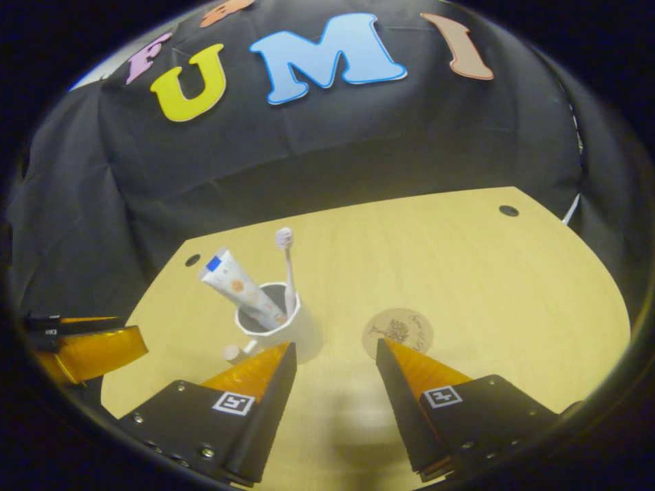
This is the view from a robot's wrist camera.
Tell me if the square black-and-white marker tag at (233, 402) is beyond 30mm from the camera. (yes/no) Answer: Yes
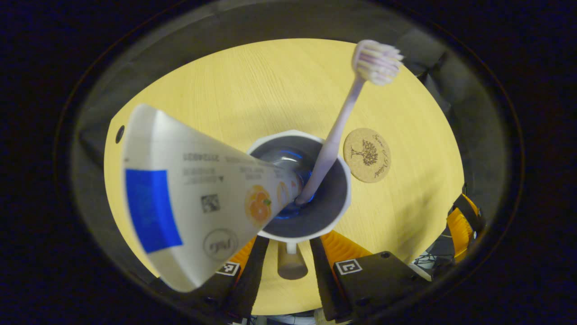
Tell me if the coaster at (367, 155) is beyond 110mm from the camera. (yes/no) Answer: Yes
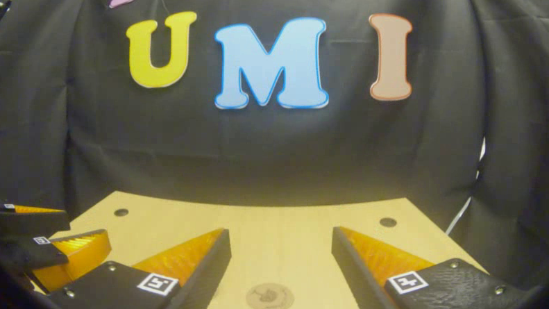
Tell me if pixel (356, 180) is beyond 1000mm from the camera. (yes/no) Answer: No
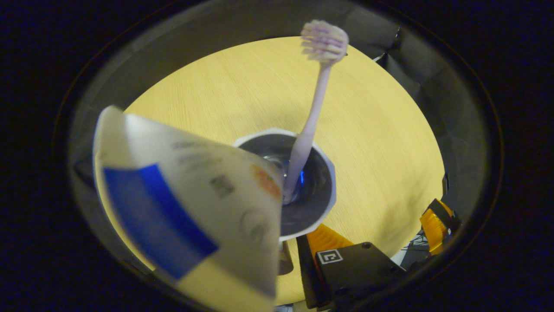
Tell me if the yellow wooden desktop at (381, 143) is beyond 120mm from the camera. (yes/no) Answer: Yes
